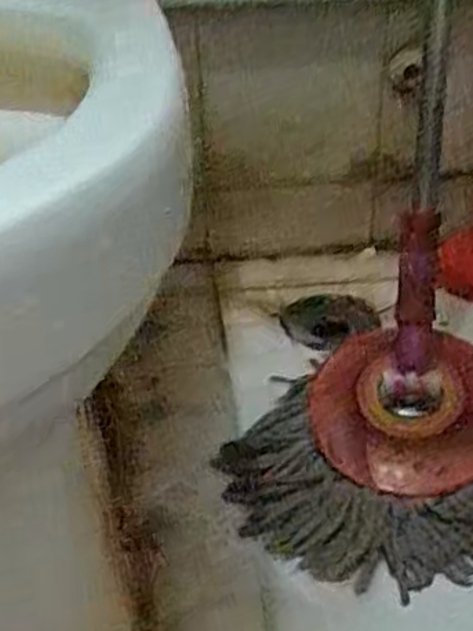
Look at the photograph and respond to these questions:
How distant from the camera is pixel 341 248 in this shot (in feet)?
3.27

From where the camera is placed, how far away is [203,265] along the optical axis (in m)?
0.96

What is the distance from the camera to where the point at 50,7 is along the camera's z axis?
513 mm

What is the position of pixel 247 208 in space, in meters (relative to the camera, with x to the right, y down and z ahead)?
(0.012, -0.119, 0.953)

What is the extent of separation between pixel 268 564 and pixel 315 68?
1.626 feet

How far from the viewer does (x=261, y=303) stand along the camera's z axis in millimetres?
949

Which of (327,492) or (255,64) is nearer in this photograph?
(327,492)

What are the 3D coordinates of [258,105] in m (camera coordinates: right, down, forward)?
(0.023, -0.215, 0.880)

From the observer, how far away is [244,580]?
610mm

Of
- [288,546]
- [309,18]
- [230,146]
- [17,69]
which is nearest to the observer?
[17,69]

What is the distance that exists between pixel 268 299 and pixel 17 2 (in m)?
0.51

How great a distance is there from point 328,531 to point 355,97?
46.7 centimetres

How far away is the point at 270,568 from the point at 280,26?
50.4cm

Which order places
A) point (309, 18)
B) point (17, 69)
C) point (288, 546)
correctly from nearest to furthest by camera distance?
1. point (17, 69)
2. point (288, 546)
3. point (309, 18)

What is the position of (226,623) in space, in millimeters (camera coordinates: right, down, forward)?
(-7, 211, 582)

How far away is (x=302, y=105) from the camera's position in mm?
889

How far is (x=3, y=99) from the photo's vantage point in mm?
597

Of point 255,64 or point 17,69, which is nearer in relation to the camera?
point 17,69

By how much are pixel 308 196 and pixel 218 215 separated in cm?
10.5

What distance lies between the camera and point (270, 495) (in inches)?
26.08

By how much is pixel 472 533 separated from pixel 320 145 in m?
0.46

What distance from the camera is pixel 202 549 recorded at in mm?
634

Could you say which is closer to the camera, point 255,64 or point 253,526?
point 253,526
